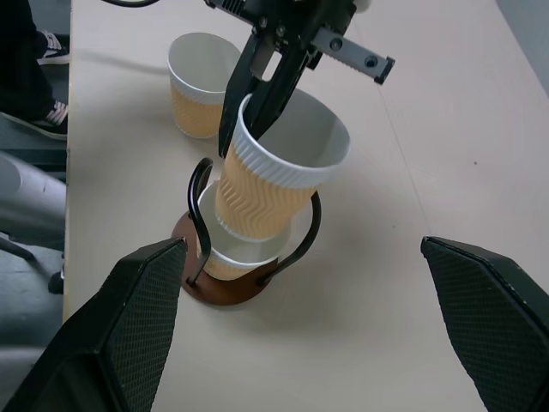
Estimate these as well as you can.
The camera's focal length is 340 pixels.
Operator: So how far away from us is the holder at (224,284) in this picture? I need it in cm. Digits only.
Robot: 31.4
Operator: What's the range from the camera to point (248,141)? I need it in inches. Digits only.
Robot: 6.8
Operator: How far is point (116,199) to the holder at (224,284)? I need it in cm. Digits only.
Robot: 13.1
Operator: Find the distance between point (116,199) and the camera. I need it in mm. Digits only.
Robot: 320
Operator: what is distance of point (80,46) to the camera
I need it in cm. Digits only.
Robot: 37.0
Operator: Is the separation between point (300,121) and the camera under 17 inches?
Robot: yes
